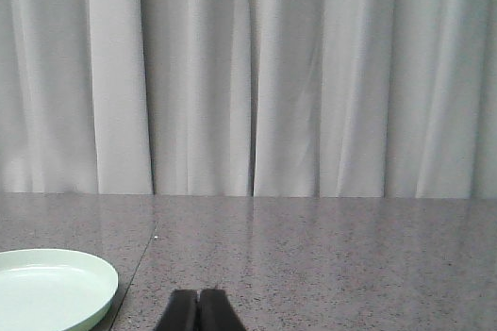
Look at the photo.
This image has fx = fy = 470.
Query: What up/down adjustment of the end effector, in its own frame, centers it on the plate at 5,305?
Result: down: 167 millimetres
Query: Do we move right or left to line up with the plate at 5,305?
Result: left
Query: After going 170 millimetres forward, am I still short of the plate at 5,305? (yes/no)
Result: yes
